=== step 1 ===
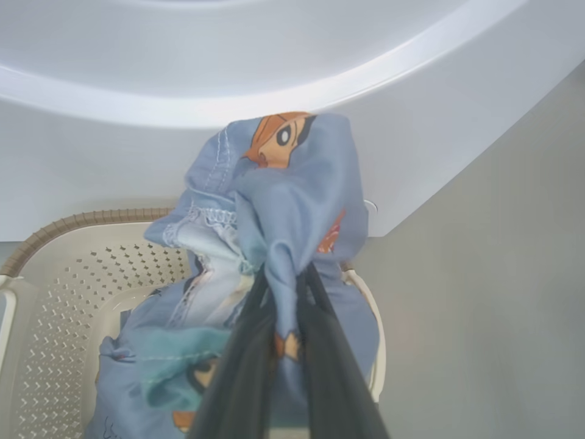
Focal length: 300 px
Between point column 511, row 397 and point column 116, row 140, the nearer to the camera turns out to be point column 116, row 140.
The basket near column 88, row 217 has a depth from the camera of 25.9 cm.
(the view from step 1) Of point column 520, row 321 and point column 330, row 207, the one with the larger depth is point column 520, row 321.
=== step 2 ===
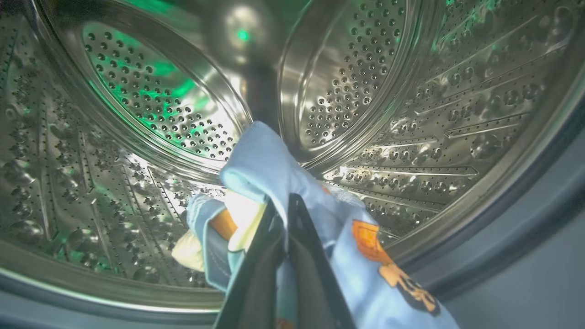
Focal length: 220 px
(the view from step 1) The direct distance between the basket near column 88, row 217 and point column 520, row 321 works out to 62.4 cm.
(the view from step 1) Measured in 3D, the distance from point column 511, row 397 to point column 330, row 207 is 51.6 cm.
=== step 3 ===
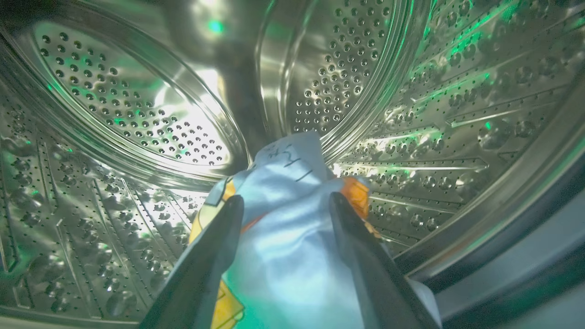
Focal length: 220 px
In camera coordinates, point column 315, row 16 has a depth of 25.7 cm.
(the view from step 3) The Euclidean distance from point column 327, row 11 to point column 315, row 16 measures 1.5 cm.
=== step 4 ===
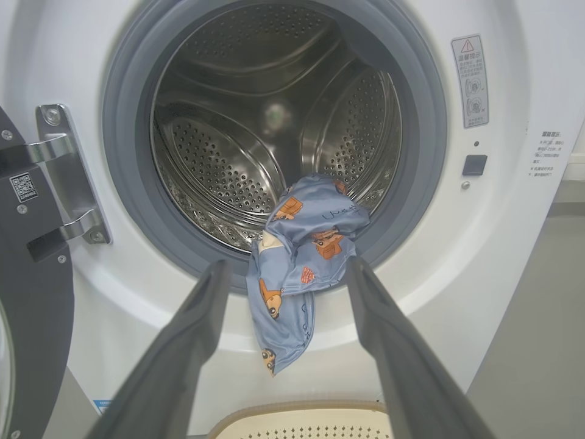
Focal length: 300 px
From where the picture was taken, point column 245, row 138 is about 63.3 cm away.
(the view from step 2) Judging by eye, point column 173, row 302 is 17.2 cm from the camera.
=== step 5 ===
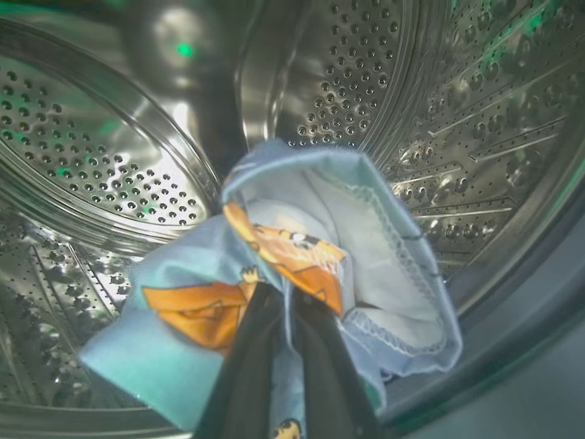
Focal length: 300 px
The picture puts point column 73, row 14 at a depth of 24.8 cm.
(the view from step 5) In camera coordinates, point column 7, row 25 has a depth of 24.5 cm.
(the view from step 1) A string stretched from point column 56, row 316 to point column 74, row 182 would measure 12.3 cm.
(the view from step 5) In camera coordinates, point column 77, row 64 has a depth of 27.8 cm.
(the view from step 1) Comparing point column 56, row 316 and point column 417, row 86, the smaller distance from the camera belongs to point column 417, row 86.
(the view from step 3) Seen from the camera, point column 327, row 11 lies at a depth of 25.6 cm.
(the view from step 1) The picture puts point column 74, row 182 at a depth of 26.8 cm.
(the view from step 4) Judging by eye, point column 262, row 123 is 61.9 cm from the camera.
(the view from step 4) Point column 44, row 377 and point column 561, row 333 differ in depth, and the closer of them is point column 44, row 377.
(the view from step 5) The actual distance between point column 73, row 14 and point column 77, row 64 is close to 4.3 cm.
